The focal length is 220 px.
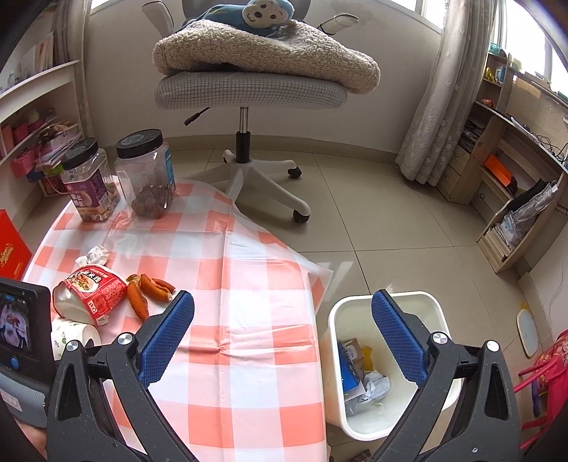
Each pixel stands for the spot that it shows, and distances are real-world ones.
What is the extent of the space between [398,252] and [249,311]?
27.82 inches

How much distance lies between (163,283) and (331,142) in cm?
123.8

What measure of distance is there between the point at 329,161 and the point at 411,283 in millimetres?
835

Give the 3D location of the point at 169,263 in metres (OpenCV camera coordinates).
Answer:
(-0.189, 0.052, 0.324)

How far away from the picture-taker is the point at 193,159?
1.098 m

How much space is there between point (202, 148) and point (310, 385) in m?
1.289

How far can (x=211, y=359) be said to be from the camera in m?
0.233

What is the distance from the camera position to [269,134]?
1.188m

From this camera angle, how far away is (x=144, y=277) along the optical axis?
282 millimetres

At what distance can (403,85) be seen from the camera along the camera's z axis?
3.150ft

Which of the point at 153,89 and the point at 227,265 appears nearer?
the point at 227,265

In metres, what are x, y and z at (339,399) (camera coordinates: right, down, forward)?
(0.069, 0.208, 0.207)

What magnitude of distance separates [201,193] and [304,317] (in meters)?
0.342

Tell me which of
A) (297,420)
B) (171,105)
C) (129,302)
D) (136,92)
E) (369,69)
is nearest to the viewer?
(297,420)

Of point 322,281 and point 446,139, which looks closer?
point 322,281

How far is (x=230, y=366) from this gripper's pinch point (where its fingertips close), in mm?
179

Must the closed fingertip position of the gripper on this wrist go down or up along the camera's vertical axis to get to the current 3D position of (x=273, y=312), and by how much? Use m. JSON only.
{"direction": "down", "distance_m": 0.076}

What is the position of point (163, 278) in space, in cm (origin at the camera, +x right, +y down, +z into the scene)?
(-19.1, 7.2, 30.5)

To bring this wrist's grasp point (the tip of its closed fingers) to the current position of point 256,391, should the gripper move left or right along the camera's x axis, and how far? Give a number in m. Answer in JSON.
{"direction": "left", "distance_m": 0.034}

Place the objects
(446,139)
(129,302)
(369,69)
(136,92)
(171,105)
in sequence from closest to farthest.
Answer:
(129,302), (171,105), (369,69), (136,92), (446,139)

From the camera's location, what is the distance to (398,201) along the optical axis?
1.038m

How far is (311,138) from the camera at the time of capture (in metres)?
1.229

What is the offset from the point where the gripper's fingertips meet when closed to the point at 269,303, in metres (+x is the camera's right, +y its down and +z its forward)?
(-0.022, 0.066, 0.173)

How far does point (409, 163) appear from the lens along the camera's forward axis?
1.110 metres

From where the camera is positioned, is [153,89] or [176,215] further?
[153,89]

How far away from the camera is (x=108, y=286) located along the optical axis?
23.5 centimetres

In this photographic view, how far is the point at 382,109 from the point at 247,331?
4.493 feet
